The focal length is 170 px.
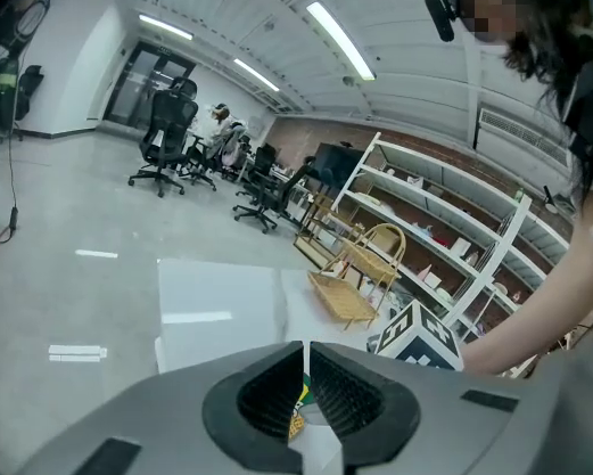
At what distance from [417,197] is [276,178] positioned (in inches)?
112.30

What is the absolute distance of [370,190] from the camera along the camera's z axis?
2.686m

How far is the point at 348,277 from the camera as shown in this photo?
0.801 m

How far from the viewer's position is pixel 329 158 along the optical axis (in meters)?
2.898

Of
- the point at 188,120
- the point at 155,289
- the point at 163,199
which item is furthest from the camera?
the point at 163,199

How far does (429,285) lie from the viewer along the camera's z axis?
143.9cm

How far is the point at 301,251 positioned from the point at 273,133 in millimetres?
4746

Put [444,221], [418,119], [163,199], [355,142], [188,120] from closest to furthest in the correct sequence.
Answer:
[188,120] < [163,199] < [444,221] < [418,119] < [355,142]

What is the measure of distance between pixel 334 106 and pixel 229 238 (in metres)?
4.013

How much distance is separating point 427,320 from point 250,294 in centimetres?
38.6

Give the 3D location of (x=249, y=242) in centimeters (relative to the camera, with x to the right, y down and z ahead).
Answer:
(-48.5, 4.3, 176.4)

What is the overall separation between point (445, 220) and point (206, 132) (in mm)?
3629

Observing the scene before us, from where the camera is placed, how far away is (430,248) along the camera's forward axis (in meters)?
1.901

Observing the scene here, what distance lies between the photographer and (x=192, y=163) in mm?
2597

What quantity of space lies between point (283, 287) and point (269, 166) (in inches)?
136.41

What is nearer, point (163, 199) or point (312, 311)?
point (312, 311)

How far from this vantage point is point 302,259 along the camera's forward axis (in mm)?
2078

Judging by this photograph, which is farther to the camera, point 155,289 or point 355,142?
point 355,142

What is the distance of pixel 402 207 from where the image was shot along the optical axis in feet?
7.523

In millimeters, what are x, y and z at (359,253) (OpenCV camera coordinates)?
(177, 43, 467)

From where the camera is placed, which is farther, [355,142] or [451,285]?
[355,142]

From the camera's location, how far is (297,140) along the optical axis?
14.244 ft

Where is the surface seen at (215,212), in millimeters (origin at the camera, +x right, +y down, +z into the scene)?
(-966, -312, 1980)
